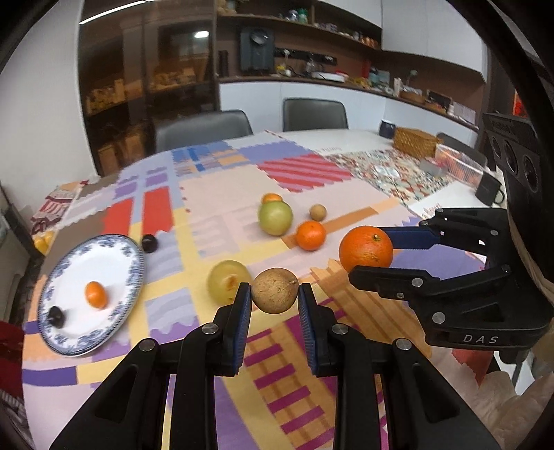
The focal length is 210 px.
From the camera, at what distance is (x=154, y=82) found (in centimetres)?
91.2

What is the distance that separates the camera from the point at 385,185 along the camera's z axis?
0.45 meters

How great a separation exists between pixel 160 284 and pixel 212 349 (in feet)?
0.67

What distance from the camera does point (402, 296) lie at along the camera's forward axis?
108mm

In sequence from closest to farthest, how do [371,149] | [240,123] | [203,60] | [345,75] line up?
1. [371,149]
2. [240,123]
3. [203,60]
4. [345,75]

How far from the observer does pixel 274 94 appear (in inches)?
43.64

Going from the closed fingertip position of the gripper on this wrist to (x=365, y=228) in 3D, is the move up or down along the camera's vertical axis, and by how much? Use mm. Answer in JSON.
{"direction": "up", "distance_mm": 40}

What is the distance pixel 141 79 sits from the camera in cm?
77.8

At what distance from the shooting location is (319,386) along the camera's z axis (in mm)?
152

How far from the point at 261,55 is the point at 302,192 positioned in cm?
147.9

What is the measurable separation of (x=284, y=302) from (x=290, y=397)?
4.32 inches

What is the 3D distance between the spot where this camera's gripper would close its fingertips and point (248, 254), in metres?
0.15

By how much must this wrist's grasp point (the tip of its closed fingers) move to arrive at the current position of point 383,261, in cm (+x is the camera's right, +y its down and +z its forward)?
(7.7, -1.6, 0.5)

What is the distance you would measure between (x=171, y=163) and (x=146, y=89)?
0.79 meters

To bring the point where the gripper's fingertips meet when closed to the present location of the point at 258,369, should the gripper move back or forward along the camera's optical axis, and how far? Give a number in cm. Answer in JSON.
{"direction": "forward", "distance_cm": 3.5}

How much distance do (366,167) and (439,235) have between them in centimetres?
45.8

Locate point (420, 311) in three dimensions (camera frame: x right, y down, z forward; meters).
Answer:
(0.077, 0.040, 0.089)

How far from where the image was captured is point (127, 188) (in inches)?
17.30

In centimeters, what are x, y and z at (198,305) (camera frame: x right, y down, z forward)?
(-8.4, 7.7, 21.5)

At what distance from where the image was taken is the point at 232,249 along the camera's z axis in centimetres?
28.3

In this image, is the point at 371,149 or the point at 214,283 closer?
the point at 214,283

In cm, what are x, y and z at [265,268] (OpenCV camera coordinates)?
(-1.1, 4.1, 25.9)

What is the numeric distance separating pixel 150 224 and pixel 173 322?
203 mm

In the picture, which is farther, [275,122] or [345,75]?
[345,75]

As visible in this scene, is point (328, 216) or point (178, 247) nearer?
point (178, 247)

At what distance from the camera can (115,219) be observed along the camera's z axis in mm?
338

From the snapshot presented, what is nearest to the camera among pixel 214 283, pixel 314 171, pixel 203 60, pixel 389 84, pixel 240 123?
pixel 214 283
